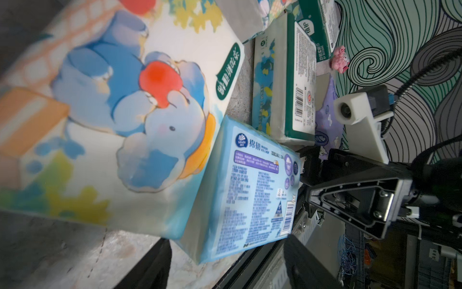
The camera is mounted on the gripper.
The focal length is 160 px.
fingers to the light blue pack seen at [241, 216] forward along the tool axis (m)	0.026
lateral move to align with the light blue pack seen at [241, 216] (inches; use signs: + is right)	+0.4
